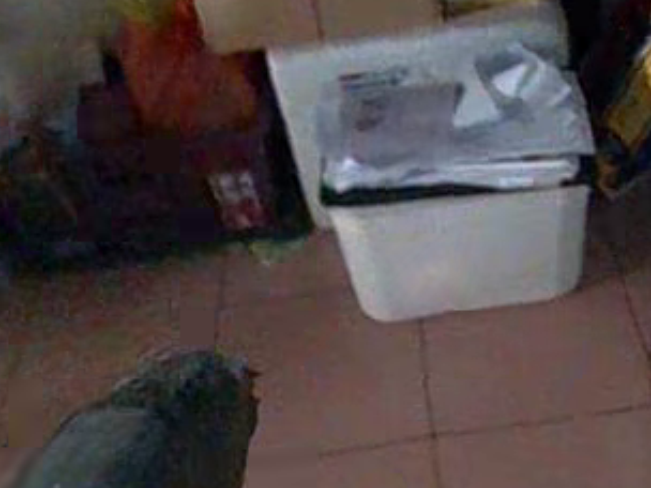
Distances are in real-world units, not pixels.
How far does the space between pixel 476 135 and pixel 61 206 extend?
64.0 cm

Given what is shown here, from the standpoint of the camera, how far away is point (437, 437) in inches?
39.61

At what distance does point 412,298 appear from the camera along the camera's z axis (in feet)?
3.699

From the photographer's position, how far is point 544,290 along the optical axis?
1.109 meters

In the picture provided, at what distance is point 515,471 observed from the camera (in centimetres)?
94.9

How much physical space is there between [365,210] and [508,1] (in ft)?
1.191

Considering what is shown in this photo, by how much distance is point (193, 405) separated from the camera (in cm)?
8.6

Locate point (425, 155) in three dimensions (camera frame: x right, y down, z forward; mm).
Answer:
(114, -99, 987)

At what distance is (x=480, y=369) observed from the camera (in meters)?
1.066

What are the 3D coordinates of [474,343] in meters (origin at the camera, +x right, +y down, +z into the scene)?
(0.192, 0.127, 1.100)

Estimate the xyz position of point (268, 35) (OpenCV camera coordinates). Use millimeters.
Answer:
(-66, -263, 1162)

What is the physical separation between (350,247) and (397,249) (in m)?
0.058

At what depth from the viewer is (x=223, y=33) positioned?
1166mm

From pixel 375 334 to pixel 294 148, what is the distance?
290 mm

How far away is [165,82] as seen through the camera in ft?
4.032

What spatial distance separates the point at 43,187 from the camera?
130.7cm
